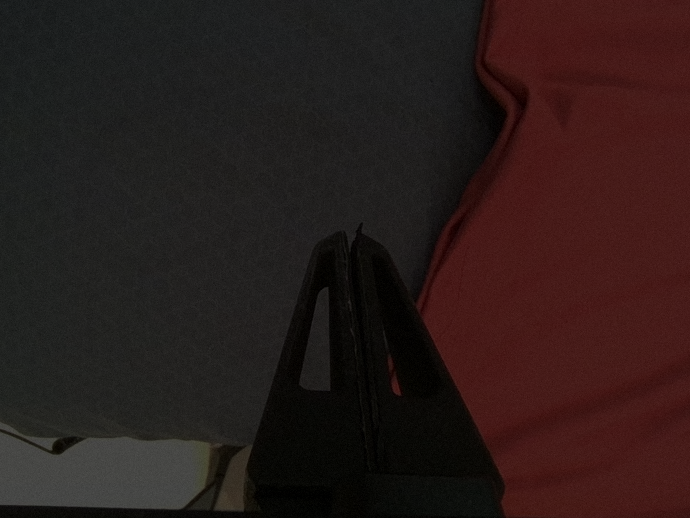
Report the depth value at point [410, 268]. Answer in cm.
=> approx. 20.5 centimeters
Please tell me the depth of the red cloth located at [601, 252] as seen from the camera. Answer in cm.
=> approx. 24.8 centimeters
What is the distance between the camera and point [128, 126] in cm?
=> approx. 17.6 centimeters
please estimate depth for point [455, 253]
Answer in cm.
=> approx. 20.4 centimeters
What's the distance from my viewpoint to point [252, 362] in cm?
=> approx. 20.6 centimeters
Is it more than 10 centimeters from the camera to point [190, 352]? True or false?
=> true
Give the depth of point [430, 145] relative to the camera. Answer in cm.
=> approx. 20.0 centimeters
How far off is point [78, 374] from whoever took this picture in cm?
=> approx. 19.5 centimeters
